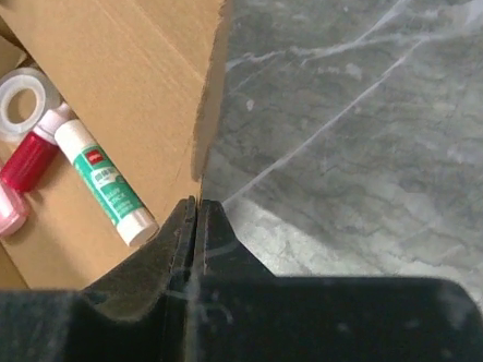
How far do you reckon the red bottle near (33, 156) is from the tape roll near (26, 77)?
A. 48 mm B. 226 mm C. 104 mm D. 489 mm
A. 48 mm
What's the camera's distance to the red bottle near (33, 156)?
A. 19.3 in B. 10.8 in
B. 10.8 in
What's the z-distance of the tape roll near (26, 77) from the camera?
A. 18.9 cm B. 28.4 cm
B. 28.4 cm
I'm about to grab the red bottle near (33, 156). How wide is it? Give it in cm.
2.0 cm.
